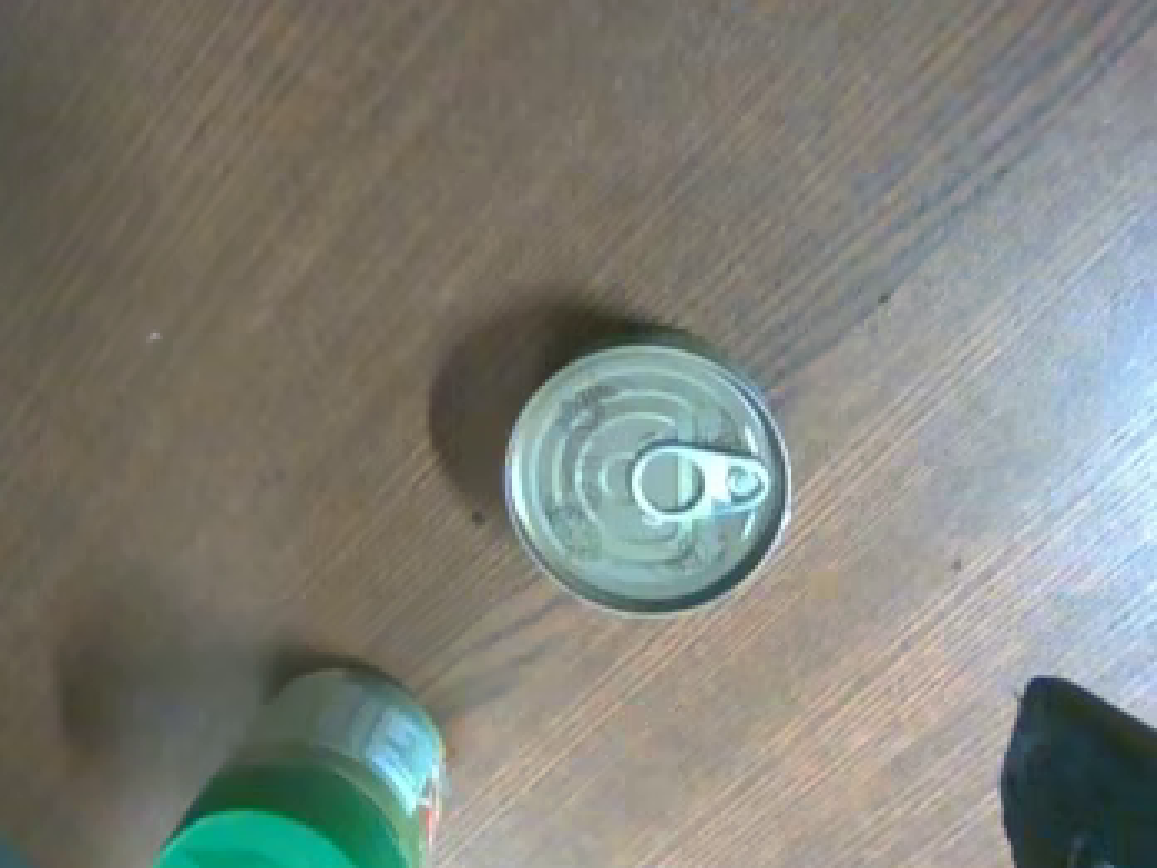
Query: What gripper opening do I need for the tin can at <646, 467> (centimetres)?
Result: 7.5 cm
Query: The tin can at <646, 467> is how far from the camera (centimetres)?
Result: 29.1 cm
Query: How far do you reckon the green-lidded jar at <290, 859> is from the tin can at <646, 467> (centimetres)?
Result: 13.7 cm
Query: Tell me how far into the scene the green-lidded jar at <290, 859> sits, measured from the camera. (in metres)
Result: 0.274 m
